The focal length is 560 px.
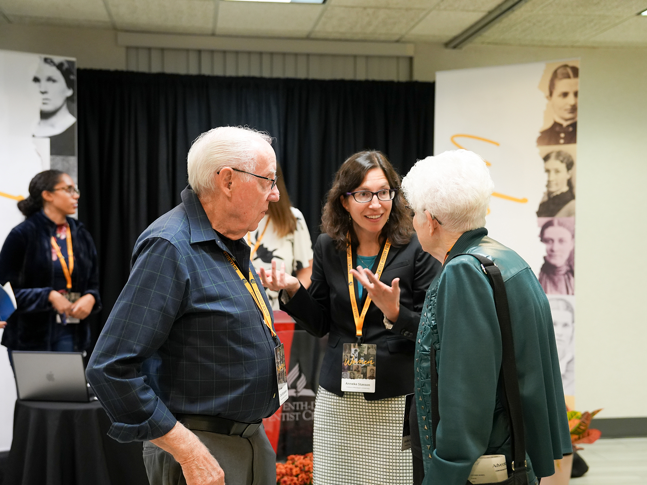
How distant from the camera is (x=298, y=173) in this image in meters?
5.08

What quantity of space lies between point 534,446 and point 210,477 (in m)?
0.77

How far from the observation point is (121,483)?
2.54 meters

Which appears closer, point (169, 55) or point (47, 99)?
point (47, 99)

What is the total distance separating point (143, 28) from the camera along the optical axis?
4.65 metres

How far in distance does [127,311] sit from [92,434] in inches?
56.6

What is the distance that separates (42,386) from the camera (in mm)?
2457

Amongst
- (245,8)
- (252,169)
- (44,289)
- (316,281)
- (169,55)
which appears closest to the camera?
(252,169)

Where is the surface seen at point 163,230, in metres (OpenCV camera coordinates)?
(-0.40, -0.03, 1.40)

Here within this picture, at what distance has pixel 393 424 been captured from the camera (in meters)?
2.08

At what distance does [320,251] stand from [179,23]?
120 inches

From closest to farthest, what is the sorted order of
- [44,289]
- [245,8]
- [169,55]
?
[44,289], [245,8], [169,55]

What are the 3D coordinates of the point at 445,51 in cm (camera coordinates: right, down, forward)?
(111, -174, 515)

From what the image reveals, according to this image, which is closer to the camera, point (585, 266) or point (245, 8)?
point (245, 8)

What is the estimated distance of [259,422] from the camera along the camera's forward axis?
157 centimetres

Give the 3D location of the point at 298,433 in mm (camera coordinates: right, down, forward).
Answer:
(-157, 1187, 3500)

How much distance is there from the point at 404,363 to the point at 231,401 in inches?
33.5

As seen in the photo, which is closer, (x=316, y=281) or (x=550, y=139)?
(x=316, y=281)

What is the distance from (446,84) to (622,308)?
2680 mm

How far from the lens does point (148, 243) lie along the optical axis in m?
1.37

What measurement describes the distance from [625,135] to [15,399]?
5.34 m

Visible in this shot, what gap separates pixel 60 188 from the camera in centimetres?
356

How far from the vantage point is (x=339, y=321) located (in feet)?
7.18
